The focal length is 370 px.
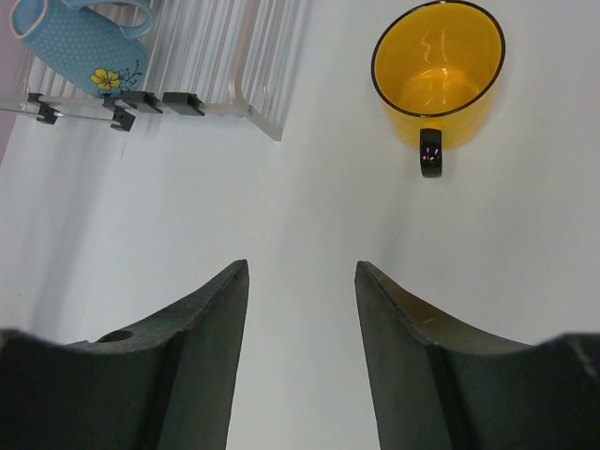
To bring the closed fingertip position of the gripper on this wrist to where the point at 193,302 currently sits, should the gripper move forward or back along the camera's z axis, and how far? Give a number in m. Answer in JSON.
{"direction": "back", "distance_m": 0.050}

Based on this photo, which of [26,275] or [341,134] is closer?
[341,134]

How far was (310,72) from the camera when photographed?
38.0cm

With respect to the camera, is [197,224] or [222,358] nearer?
[222,358]

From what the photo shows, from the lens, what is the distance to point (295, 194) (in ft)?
1.199

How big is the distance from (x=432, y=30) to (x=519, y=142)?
0.375 feet

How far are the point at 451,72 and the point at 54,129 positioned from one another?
529 mm

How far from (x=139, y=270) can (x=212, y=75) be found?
0.798ft

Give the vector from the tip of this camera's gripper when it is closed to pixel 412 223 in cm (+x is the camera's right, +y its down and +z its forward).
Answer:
(9.6, -2.0, 16.9)

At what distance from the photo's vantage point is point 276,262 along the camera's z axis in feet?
1.189

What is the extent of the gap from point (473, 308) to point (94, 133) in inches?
19.81

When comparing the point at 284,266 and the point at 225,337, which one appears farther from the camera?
the point at 284,266

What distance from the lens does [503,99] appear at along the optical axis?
1.002ft

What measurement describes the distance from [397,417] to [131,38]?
1.472 ft

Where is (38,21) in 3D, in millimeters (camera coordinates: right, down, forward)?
(-238, -185, 326)

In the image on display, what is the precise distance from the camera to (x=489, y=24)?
240mm

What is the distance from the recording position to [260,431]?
34.3 centimetres

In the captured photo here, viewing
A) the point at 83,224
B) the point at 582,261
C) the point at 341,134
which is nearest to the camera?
the point at 582,261

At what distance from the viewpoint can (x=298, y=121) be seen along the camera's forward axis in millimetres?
377

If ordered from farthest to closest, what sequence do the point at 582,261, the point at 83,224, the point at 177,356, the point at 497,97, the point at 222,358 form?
the point at 83,224
the point at 497,97
the point at 582,261
the point at 222,358
the point at 177,356

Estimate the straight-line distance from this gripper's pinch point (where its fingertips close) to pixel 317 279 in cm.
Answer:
19.8

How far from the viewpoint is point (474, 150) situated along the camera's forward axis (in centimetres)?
30.8

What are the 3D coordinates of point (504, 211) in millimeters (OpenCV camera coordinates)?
(161, -13, 293)

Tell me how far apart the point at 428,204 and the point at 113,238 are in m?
0.369

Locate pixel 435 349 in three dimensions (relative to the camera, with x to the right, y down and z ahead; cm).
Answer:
(2.3, 2.1, 6.4)

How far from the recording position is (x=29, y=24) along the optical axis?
0.331 meters

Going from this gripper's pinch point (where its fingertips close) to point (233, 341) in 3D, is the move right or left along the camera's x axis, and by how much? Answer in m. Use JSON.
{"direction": "left", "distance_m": 0.022}
